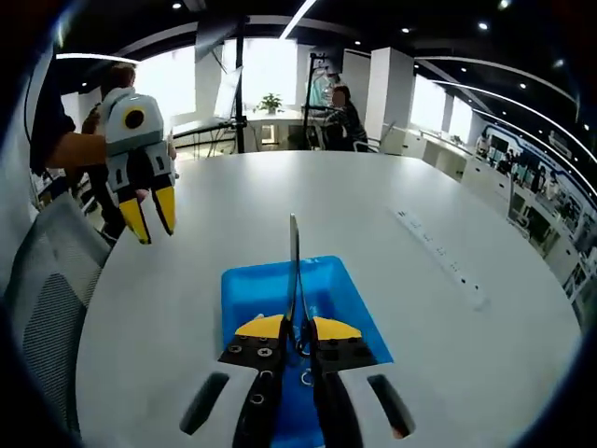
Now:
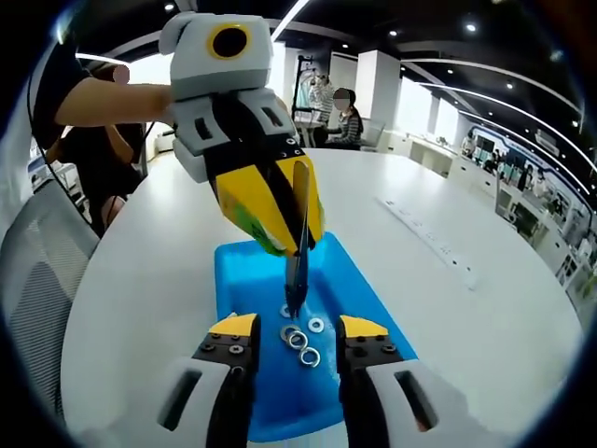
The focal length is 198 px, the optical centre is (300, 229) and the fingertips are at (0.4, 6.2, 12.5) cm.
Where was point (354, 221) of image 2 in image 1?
[363, 235]
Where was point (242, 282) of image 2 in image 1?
[247, 302]
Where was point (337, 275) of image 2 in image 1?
[340, 296]
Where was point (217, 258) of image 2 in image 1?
[224, 281]
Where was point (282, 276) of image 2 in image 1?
[285, 297]
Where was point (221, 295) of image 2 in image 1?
[227, 314]
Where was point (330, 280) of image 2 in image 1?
[334, 301]
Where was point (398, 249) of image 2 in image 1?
[406, 267]
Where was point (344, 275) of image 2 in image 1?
[346, 296]
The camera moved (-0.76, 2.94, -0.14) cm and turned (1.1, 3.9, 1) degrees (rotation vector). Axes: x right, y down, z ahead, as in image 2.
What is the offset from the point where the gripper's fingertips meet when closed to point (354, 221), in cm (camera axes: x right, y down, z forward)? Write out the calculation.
In image 1: (363, 235)
Lens distortion: small
Corrected for the turn = (363, 235) rotated by (-1.1, -3.9, -1) degrees = (349, 238)
Shift in y = 238 - 221 = 17 px
Pixels from centre = 238 - 229 = 9 px
Depth = (focal length * move down - pixels from centre * move ahead) / shift = (198 * 2.94 - 9 * (-0.14)) / 17 = (582.12 - (-1.26)) / 17 = 583.38 / 17 = 34.3 cm
Right of the camera: about 9.7 cm
Down from the camera: about -1.4 cm
Offset = (right, down, depth) - fingertips = (9.7, -1.4, 34.3) - (0.4, 6.2, 12.5) = (9.3, -7.6, 21.8) cm
Between the fingers? no
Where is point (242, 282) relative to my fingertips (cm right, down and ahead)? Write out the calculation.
In image 1: (247, 302)
Lens distortion: too large to triangulate
Estimated depth: about 20.0 cm
Right of the camera: about -6.2 cm
Down from the camera: about 5.7 cm
Offset = (right, down, depth) - fingertips = (-6.2, 5.7, 20.0) - (0.4, 6.2, 12.5) = (-6.6, -0.5, 7.5) cm
Between the fingers? no
